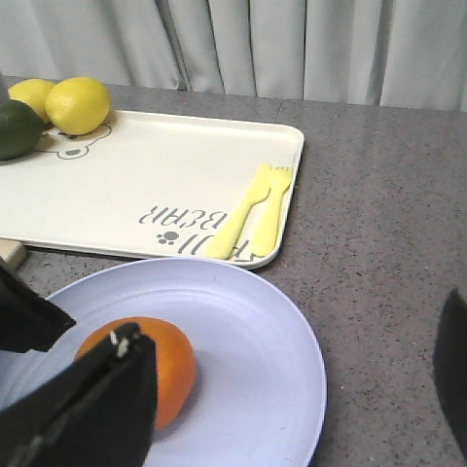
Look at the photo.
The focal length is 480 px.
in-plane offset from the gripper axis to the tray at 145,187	153 mm to the left / 75 mm down
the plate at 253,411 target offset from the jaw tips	23 mm to the left / 158 mm down / 157 mm forward
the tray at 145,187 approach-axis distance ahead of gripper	400 mm
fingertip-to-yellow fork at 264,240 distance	331 mm
